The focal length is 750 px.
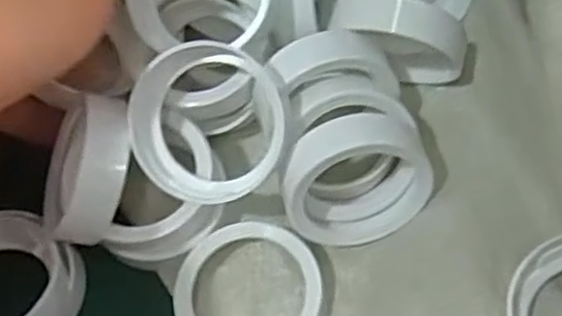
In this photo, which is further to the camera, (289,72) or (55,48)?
(289,72)

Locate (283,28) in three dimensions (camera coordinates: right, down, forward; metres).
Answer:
(0.001, -0.048, 0.281)

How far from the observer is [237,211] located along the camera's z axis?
0.301 m

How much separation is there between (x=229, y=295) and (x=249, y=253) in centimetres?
1.7

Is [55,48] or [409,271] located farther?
[409,271]

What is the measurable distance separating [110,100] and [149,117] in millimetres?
15

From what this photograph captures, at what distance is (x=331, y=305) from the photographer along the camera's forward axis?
0.278 metres

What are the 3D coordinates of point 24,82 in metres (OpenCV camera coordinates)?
(-0.073, -0.021, 0.224)

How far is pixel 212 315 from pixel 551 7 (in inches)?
6.46

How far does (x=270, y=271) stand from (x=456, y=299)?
3.05 inches

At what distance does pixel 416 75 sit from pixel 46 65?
14.8cm

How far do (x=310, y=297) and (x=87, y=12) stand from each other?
0.396 ft

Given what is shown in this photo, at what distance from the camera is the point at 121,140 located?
0.852ft

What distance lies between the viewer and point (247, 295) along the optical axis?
28.5cm

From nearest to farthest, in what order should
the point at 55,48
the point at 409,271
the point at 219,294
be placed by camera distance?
the point at 55,48
the point at 409,271
the point at 219,294

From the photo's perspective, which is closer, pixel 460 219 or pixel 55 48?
pixel 55 48

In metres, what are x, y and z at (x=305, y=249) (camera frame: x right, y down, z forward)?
(0.009, 0.034, 0.273)

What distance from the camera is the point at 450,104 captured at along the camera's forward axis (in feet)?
0.985

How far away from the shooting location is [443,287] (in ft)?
0.807

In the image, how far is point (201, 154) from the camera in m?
0.279

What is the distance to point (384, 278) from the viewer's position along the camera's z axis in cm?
26.8

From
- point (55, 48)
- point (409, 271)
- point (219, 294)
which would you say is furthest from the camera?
point (219, 294)

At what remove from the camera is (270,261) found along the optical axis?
0.289 meters
